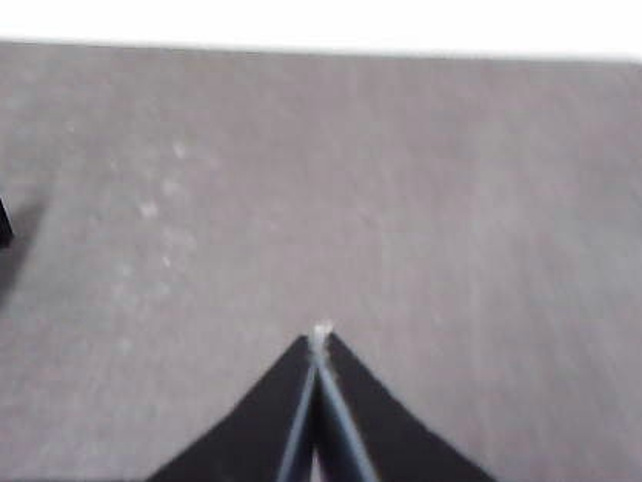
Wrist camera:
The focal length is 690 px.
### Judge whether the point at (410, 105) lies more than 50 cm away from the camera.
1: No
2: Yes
2: Yes

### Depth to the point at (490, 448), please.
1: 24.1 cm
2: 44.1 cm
2: 44.1 cm

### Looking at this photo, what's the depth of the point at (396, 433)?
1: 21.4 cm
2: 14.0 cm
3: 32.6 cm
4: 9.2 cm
4: 9.2 cm

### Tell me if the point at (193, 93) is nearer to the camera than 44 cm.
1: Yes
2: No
2: No

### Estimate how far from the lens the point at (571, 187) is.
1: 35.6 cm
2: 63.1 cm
2: 63.1 cm

